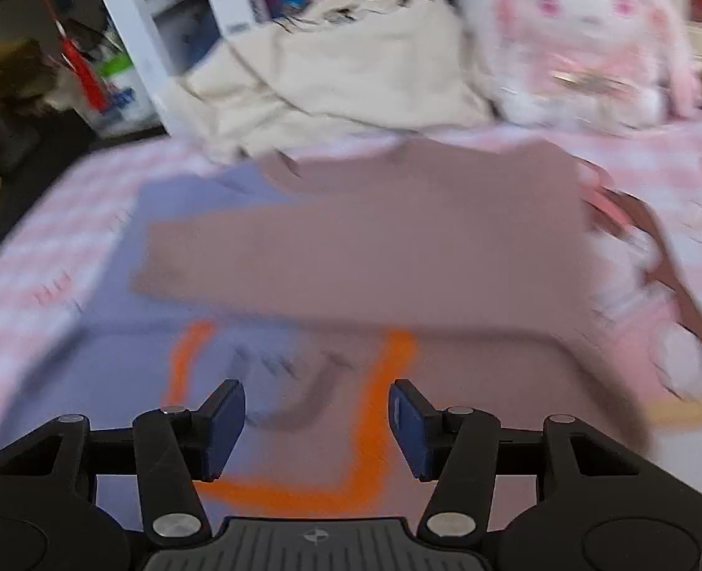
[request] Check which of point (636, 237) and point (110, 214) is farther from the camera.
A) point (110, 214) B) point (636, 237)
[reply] A
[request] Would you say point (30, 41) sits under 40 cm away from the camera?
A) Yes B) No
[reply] B
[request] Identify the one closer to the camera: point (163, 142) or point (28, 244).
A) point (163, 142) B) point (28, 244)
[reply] B
